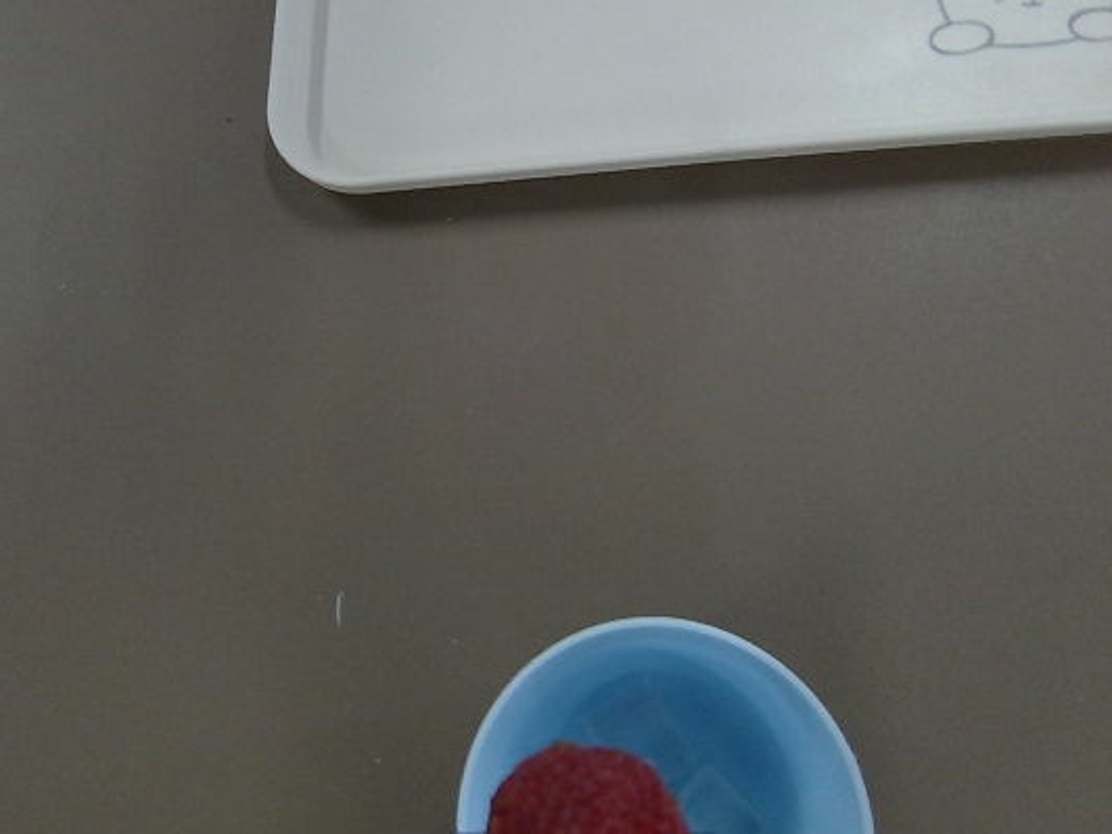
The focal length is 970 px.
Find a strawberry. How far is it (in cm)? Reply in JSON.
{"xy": [586, 809], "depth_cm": 13.1}
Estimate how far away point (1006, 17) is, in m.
0.306
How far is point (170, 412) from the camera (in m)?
0.317
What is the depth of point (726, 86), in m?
0.315
